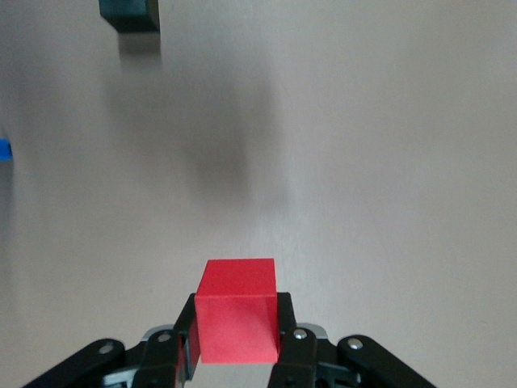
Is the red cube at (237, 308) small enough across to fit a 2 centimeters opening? No.
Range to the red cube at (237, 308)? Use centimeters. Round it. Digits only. 12
